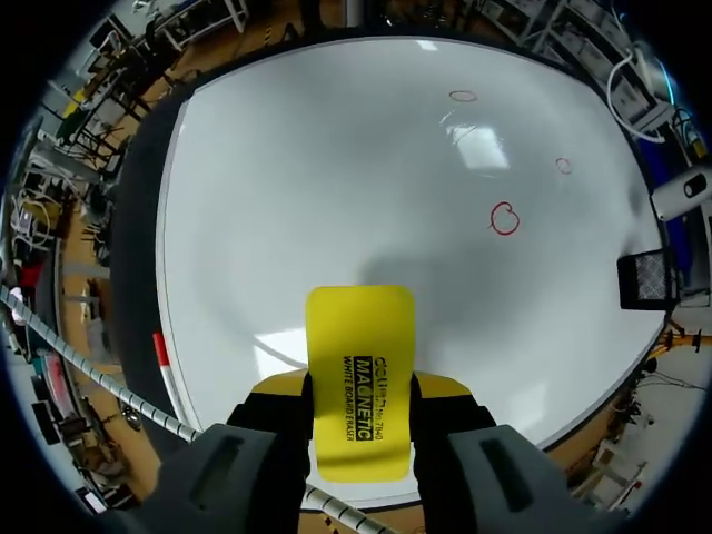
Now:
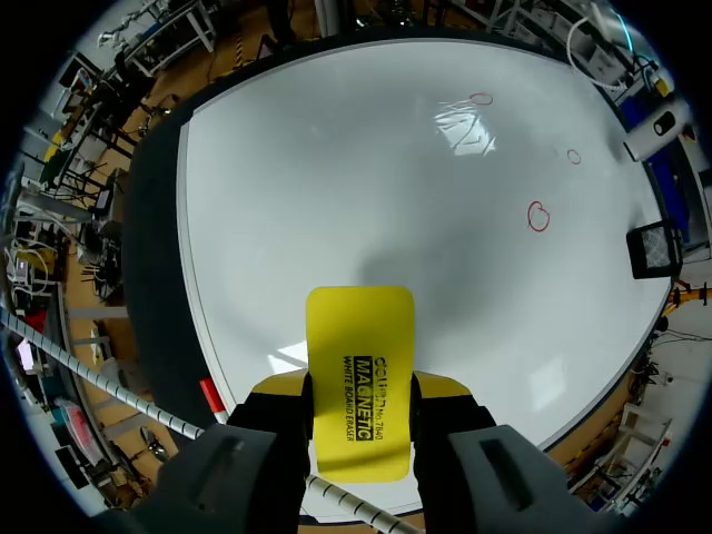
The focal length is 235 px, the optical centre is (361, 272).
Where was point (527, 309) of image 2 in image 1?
[478, 320]
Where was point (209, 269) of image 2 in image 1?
[175, 242]
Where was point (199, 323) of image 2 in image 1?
[161, 289]
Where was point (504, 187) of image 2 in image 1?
[467, 184]
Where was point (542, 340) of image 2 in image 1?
[494, 358]
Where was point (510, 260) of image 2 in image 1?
[461, 263]
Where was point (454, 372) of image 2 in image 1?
hidden
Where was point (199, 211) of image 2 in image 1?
[177, 190]
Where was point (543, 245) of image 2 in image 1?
[507, 251]
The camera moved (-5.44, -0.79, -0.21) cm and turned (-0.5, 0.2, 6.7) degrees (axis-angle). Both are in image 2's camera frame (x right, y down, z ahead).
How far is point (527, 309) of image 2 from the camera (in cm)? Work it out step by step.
In image 1: (478, 320)
Lens distortion: too large to triangulate
Estimated depth ≈ 17.5 cm
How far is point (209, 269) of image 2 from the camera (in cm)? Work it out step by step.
In image 1: (175, 242)
Lens distortion: too large to triangulate
Estimated depth ≈ 19.2 cm
